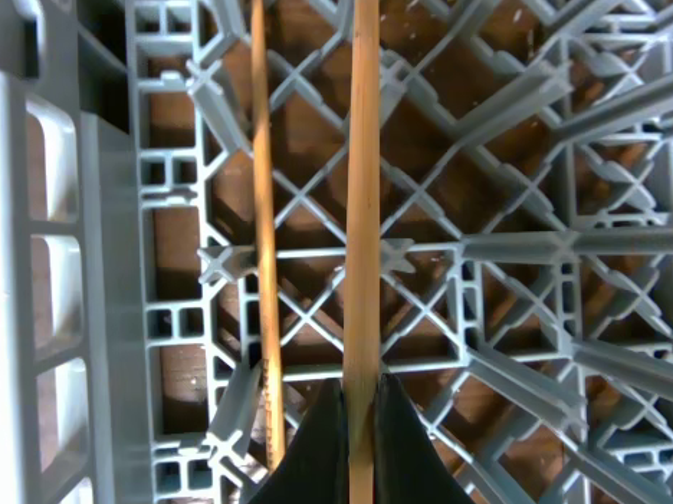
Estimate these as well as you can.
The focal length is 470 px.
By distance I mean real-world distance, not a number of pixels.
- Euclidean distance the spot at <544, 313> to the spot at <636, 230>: 5.7 cm
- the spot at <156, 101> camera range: 21.3 cm
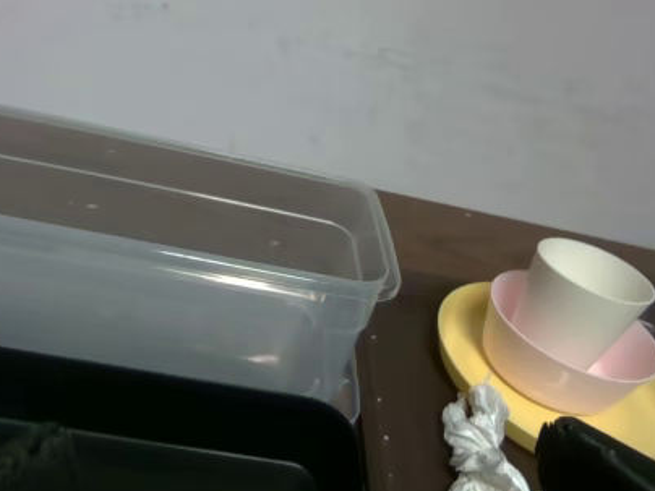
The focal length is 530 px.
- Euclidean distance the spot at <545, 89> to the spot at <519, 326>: 32.1 cm
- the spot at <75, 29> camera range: 53.8 cm
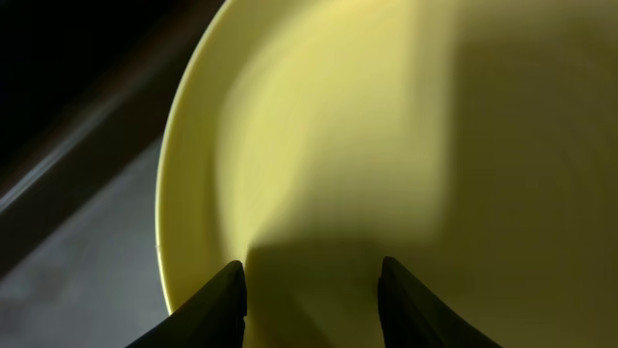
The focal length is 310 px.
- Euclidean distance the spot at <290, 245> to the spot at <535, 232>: 7.1 cm
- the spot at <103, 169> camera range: 10.1 cm
